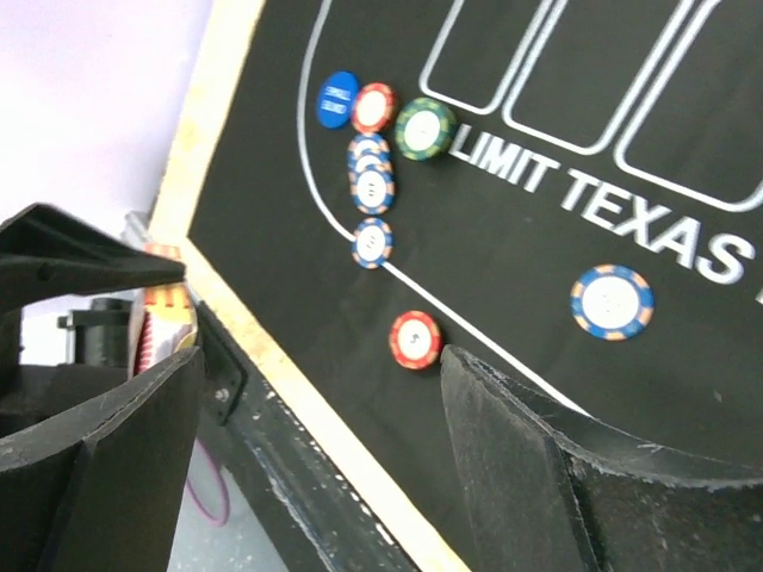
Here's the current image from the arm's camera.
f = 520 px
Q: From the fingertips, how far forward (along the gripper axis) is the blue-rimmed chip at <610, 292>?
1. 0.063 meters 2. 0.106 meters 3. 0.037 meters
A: 2.
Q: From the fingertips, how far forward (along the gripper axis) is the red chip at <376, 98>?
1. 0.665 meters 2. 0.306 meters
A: 2.
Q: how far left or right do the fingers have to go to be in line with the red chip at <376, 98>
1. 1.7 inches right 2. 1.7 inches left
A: 1.
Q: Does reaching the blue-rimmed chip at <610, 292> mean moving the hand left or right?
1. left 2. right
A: 2.
